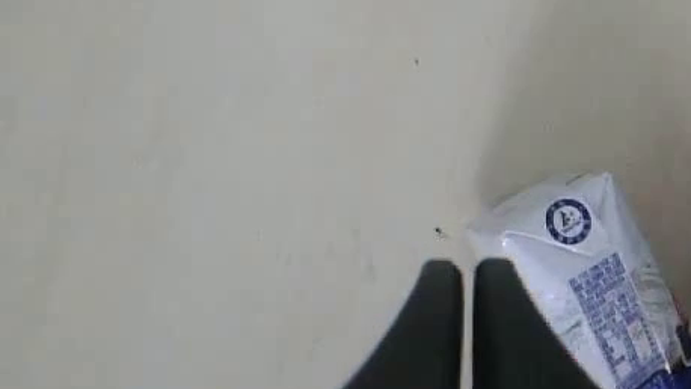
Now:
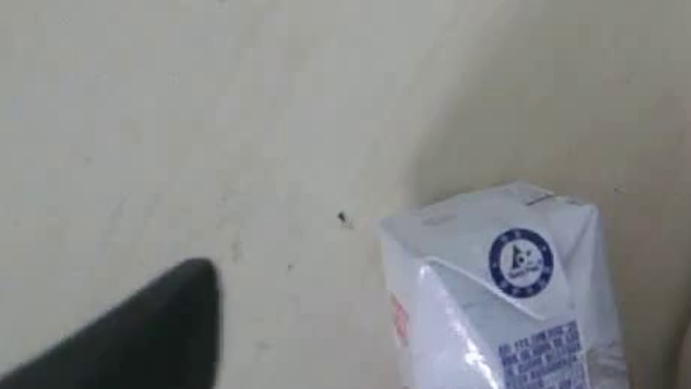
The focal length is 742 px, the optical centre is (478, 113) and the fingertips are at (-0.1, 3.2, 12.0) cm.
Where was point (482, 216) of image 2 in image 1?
[535, 199]
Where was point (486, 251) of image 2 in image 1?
[543, 219]
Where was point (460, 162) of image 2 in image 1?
[512, 169]
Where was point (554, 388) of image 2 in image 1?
[614, 301]
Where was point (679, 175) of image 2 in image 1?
[675, 139]
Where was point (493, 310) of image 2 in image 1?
[559, 257]
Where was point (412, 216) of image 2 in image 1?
[487, 214]
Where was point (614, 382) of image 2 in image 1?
[657, 291]
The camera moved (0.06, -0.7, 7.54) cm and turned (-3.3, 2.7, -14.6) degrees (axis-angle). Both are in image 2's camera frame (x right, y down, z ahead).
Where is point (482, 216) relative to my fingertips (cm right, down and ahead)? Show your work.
In image 1: (535, 199)
Lens distortion: small
Without the rotation = (535, 199) rotated by (3.3, -2.7, 14.6) degrees = (482, 163)
Shift in y = 163 - 216 = -53 px
Pixels from centre = 163 - 113 = 50 px
Depth = (focal length * move down - pixels from centre * move ahead) / shift = (742 * (-0.7) - 50 * 7.54) / (-53) = (-519.4 - 377) / (-53) = -896.4 / (-53) = 16.9 cm
Right of the camera = (x - centre x) * depth / focal length = (482 - 478) * 16.9 / 742 = 0.1 cm
Down from the camera = (y - centre y) * depth / focal length = (216 - 113) * 16.9 / 742 = 2.3 cm
Offset = (right, down, depth) - fingertips = (0.1, 2.3, 16.9) - (-0.1, 3.2, 12.0) = (0.2, -0.9, 4.9) cm
Between the fingers? no
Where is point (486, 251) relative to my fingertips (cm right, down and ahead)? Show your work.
In image 1: (543, 219)
Lens distortion: small
Without the rotation = (543, 219) rotated by (3.3, -2.7, 14.6) degrees = (485, 184)
Shift in y = 184 - 251 = -67 px
Pixels from centre = 184 - 113 = 71 px
Depth = (focal length * move down - pixels from centre * move ahead) / shift = (742 * (-0.7) - 71 * 7.54) / (-67) = (-519.4 - 535.34) / (-67) = -1054.74 / (-67) = 15.7 cm
Right of the camera = (x - centre x) * depth / focal length = (486 - 478) * 15.7 / 742 = 0.2 cm
Down from the camera = (y - centre y) * depth / focal length = (251 - 113) * 15.7 / 742 = 2.9 cm
Offset = (right, down, depth) - fingertips = (0.2, 2.9, 15.7) - (-0.1, 3.2, 12.0) = (0.3, -0.3, 3.7) cm
Between the fingers? no
